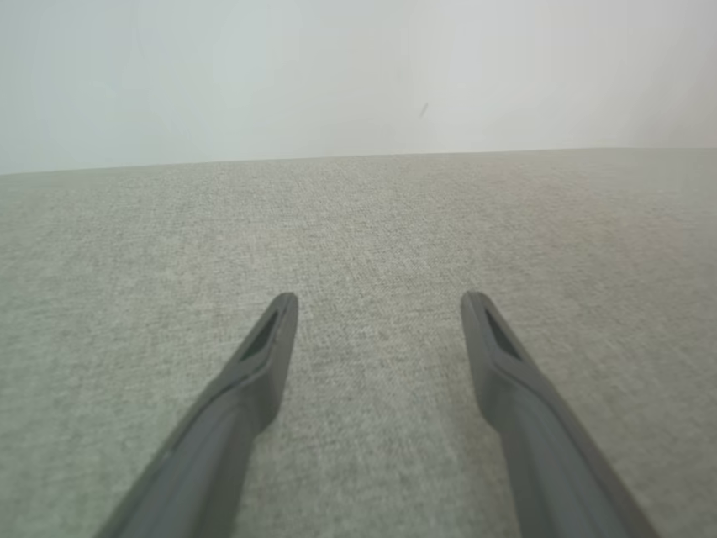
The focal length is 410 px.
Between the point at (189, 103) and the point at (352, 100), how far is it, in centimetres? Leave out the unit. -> 16.0
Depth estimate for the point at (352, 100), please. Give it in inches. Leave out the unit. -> 17.1
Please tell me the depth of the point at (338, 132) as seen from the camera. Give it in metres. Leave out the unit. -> 0.447
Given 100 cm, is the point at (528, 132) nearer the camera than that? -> Yes
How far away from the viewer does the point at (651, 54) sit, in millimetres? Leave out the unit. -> 503
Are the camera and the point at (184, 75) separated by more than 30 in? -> No
